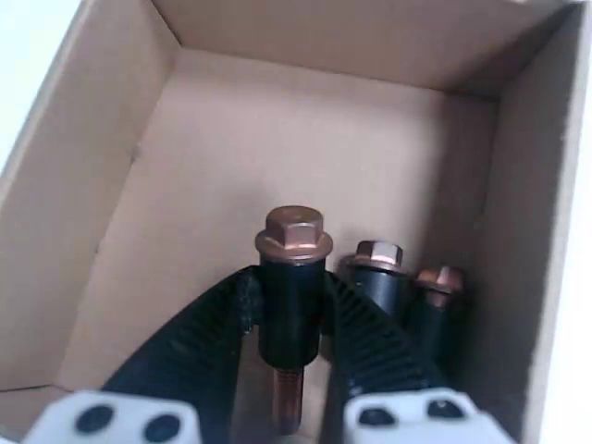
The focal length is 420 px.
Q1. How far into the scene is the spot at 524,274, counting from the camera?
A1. About 11.6 centimeters.

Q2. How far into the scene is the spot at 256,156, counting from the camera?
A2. About 17.6 centimeters.

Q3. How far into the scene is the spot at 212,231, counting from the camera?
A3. About 16.9 centimeters.

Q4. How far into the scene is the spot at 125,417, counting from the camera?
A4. About 7.3 centimeters.

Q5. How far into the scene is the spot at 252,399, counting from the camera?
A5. About 15.0 centimeters.

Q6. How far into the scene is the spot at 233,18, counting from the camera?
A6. About 16.6 centimeters.

